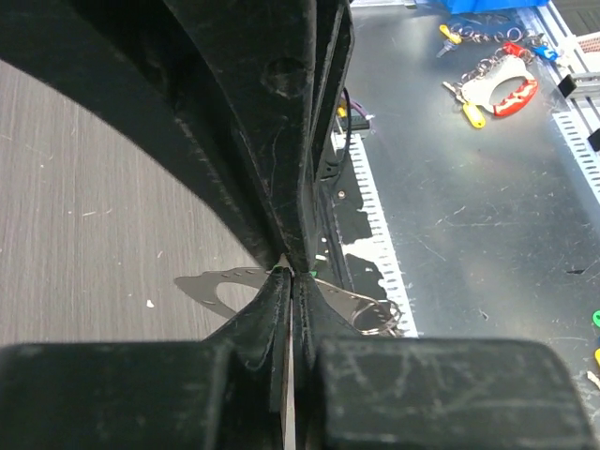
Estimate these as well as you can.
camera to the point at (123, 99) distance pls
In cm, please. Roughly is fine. 7 cm
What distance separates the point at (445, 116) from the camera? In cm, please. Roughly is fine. 65 cm
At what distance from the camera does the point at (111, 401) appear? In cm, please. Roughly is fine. 3 cm
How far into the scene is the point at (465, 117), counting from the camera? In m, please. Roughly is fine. 0.66 m
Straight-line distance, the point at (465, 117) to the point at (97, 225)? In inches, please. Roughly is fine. 23 in
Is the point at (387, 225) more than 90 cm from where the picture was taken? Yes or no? no
